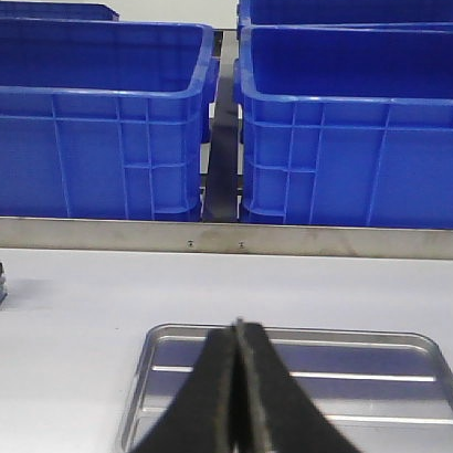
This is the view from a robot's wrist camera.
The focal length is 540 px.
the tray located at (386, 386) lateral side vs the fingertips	Right.
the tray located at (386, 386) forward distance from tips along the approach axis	23cm.
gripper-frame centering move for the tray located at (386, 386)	Right: 11cm; down: 18cm.
